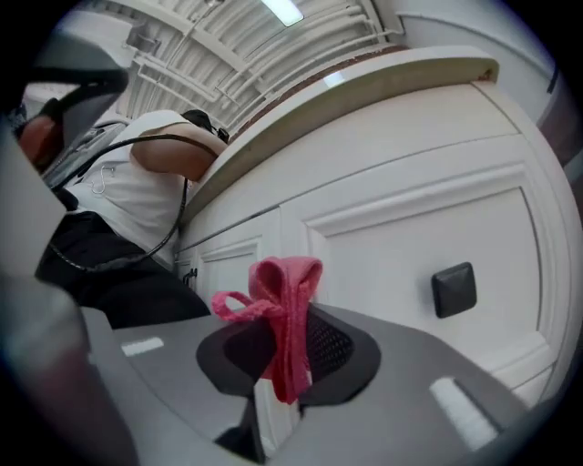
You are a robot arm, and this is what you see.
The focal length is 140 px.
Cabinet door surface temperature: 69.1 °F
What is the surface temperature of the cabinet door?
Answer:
69.1 °F
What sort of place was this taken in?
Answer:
It is an indoor room with white panelled cabinets under a countertop and a white ceiling with exposed pipes.
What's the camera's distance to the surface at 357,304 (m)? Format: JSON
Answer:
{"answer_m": 0.095}
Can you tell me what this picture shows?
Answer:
A gripper pinches a piece of pink fabric in front of white cabinets, while a person in a white T-shirt and dark trousers stands at the left.
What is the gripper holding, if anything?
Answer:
A bunched pink cloth
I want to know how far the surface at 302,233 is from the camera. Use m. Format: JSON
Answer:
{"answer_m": 0.133}
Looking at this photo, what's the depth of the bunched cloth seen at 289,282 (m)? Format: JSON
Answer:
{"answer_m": 0.099}
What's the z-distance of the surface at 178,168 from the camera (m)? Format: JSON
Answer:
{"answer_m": 0.226}
